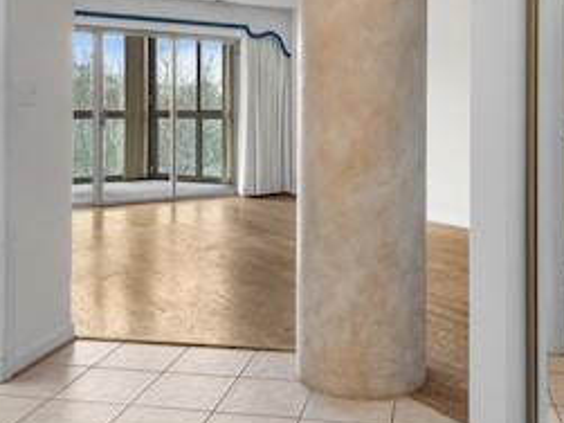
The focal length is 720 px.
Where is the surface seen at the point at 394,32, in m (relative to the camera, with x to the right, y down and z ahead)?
(0.42, -0.68, 2.64)

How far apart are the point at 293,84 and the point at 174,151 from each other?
1.74m

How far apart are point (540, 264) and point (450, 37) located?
5845 mm

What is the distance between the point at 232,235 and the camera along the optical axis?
631cm

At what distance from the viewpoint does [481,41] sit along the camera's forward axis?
1.28 metres

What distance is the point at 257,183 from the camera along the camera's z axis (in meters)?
8.87

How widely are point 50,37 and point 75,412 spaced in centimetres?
159

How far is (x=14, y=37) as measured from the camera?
2.88 meters

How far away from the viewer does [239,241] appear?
6.00 meters

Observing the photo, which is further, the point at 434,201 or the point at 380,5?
the point at 434,201

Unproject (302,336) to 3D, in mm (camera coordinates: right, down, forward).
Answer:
(85, 492, 2953)

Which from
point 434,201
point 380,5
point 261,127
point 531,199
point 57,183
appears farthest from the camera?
point 261,127

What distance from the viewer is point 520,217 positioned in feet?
4.19

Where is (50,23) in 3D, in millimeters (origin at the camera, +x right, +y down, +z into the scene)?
(-1025, -839, 3161)

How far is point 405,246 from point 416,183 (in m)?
0.25

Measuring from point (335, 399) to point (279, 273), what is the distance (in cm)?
215

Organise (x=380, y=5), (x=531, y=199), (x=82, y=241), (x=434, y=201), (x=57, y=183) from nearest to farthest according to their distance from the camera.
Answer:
(x=531, y=199)
(x=380, y=5)
(x=57, y=183)
(x=82, y=241)
(x=434, y=201)

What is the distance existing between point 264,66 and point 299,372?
6.34 meters

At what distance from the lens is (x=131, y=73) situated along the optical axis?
8102mm

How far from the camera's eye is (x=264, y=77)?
8.82 metres

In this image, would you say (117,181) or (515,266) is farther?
(117,181)

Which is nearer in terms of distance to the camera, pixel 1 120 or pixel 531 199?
pixel 531 199

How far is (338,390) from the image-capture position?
283 cm
